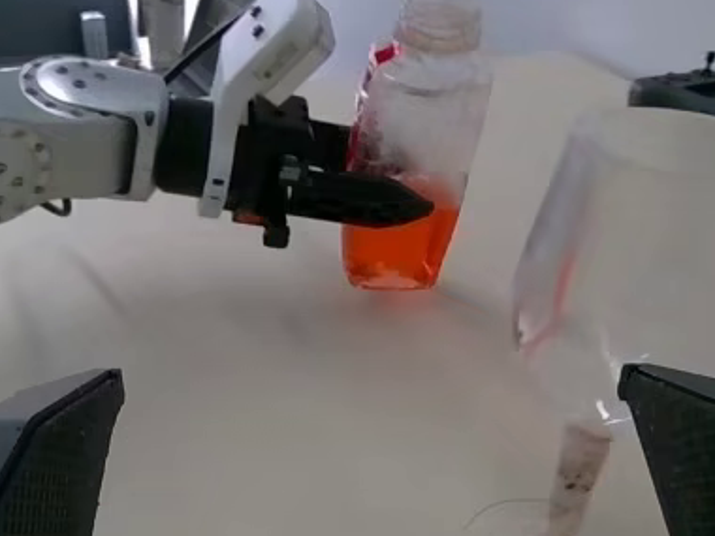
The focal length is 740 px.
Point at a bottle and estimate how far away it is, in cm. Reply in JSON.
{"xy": [428, 81], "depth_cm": 35.3}
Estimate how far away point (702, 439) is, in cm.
8.4
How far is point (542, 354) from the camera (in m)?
0.215
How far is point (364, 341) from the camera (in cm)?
40.3
